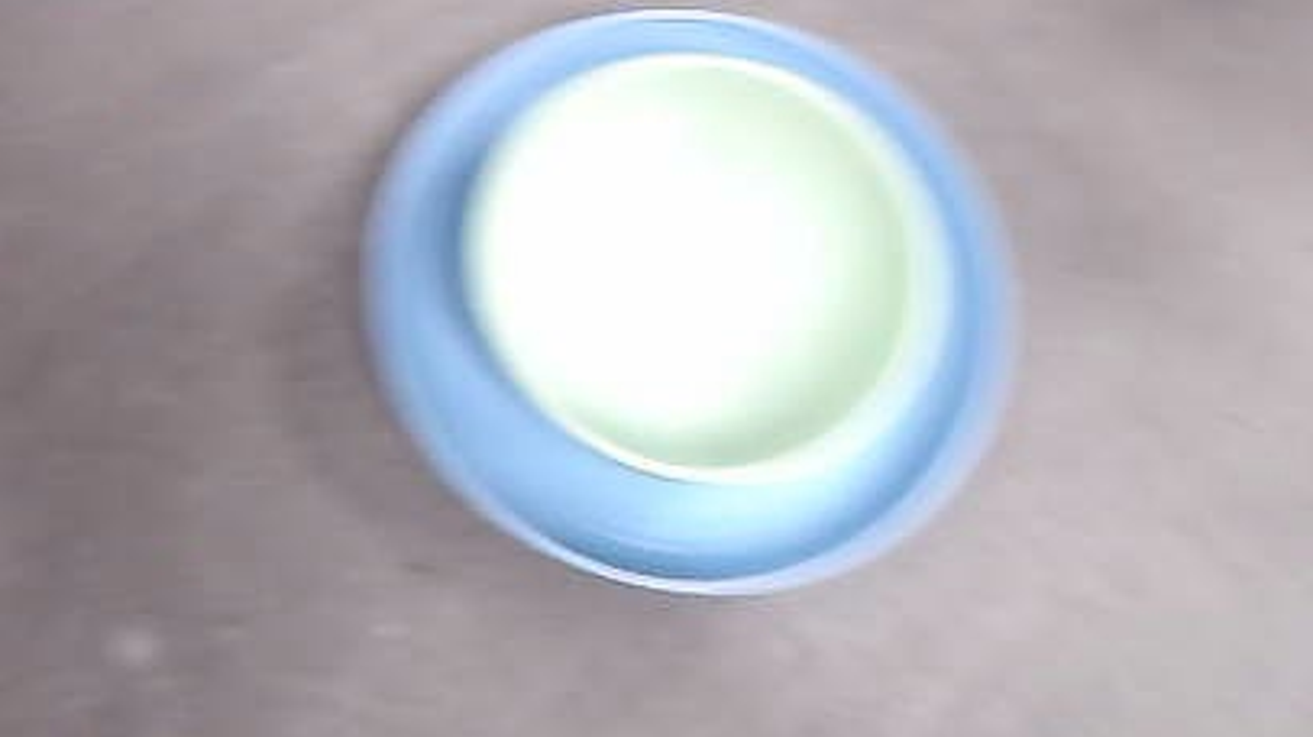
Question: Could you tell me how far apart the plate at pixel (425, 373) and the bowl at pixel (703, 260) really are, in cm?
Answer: 10.3 cm

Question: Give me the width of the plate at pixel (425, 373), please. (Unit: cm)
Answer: 20.7 cm

